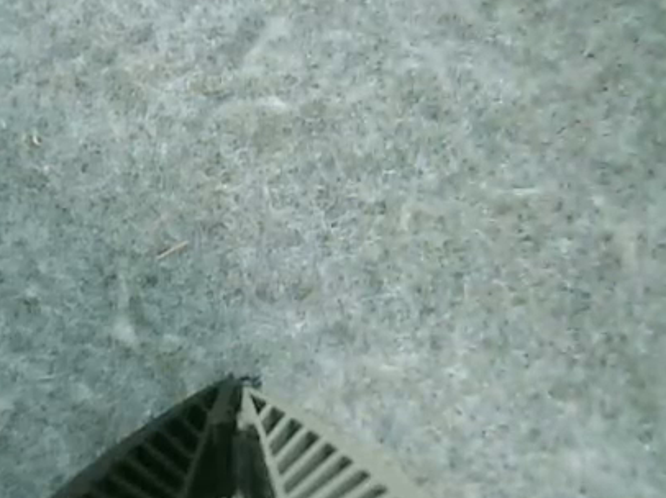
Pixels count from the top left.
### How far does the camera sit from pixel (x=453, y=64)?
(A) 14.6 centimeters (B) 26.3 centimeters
A

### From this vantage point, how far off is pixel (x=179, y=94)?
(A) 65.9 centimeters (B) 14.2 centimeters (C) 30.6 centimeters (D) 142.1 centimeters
B

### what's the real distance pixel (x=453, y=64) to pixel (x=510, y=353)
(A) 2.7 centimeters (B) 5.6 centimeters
B

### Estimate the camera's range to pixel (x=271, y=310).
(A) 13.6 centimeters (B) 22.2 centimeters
A

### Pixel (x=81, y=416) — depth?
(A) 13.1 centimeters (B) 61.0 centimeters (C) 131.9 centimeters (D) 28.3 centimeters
A

